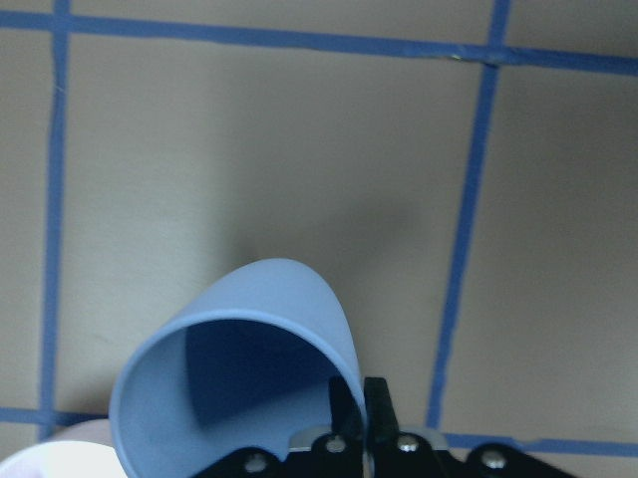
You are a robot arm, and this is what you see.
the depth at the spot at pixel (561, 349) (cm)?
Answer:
28.5 cm
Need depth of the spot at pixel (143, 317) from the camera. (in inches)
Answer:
11.0 in
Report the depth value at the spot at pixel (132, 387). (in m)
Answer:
0.152 m
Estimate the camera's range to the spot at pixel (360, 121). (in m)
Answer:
0.265 m
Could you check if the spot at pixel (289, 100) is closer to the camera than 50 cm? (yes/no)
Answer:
yes
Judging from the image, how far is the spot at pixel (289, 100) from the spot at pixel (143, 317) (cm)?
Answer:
15.5 cm
